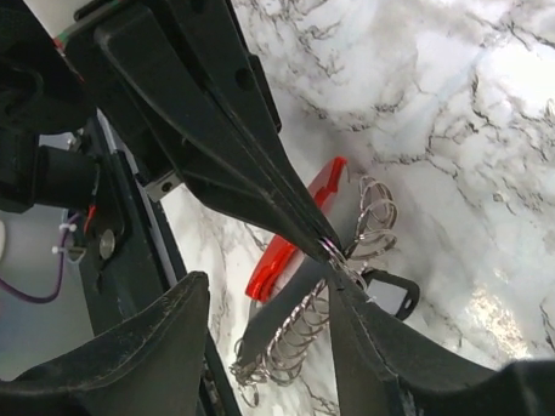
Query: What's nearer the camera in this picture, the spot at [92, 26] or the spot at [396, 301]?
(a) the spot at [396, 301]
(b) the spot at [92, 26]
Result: b
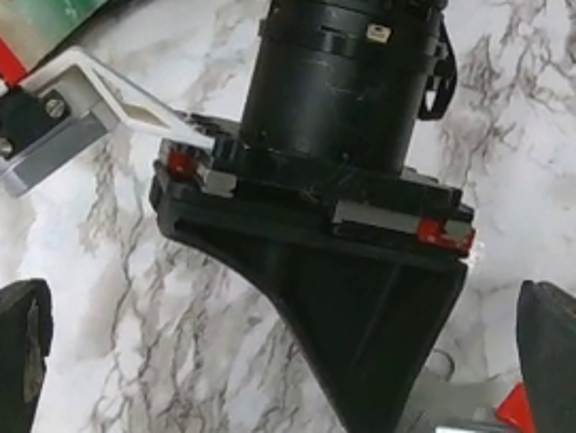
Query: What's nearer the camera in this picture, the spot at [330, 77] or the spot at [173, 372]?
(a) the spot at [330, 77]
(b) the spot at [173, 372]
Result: a
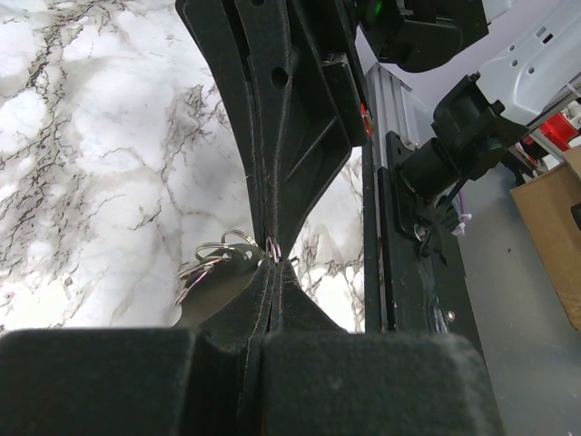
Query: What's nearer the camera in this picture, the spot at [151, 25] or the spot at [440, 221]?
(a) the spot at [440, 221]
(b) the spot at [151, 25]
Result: b
